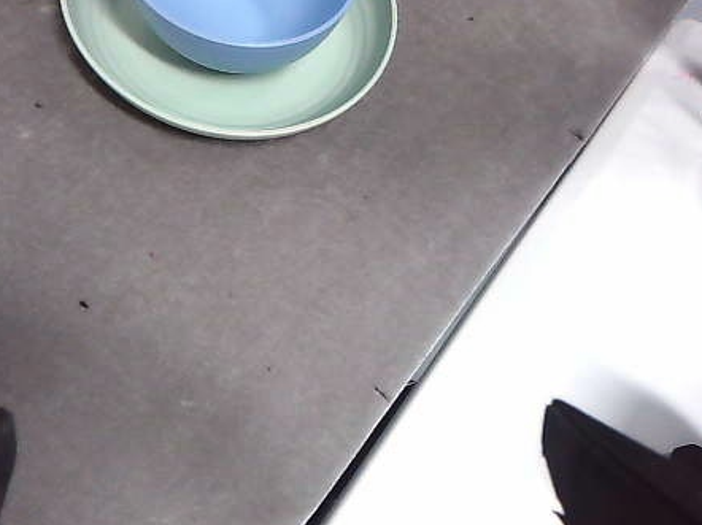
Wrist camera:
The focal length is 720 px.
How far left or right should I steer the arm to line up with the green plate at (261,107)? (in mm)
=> Left by 13 mm
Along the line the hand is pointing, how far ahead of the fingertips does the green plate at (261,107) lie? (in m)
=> 0.327 m
